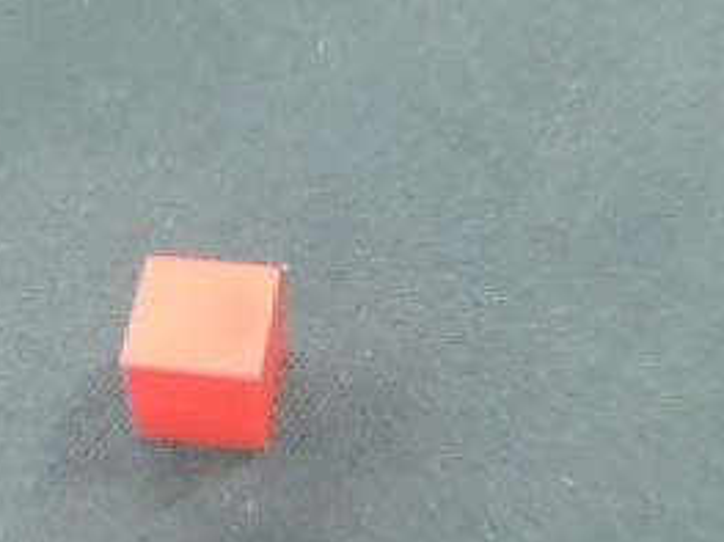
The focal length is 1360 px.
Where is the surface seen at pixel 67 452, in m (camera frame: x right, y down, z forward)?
(-0.077, 0.048, 0.351)

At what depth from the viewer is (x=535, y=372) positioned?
0.37 m

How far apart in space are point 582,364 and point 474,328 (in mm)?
30

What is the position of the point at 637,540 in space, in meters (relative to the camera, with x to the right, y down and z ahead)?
(0.066, 0.066, 0.343)

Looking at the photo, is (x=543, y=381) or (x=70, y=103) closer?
(x=543, y=381)

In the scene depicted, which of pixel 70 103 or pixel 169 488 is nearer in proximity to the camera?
pixel 169 488

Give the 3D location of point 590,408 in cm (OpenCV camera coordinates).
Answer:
(5.9, 3.6, 36.8)

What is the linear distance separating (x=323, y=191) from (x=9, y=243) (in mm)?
96

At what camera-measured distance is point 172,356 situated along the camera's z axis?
32.9 cm

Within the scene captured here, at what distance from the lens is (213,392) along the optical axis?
33.3 centimetres

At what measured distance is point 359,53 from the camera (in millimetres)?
457

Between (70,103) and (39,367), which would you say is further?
(70,103)

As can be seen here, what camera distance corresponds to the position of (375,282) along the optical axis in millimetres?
392

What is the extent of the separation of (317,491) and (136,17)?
7.80 inches

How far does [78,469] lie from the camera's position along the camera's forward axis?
348mm

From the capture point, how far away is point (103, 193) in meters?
0.41

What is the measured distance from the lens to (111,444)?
0.35 metres

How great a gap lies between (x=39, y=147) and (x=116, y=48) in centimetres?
5.2

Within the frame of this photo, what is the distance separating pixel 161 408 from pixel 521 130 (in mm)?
157

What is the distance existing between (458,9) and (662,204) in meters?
0.10

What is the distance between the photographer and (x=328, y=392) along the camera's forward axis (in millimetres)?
367
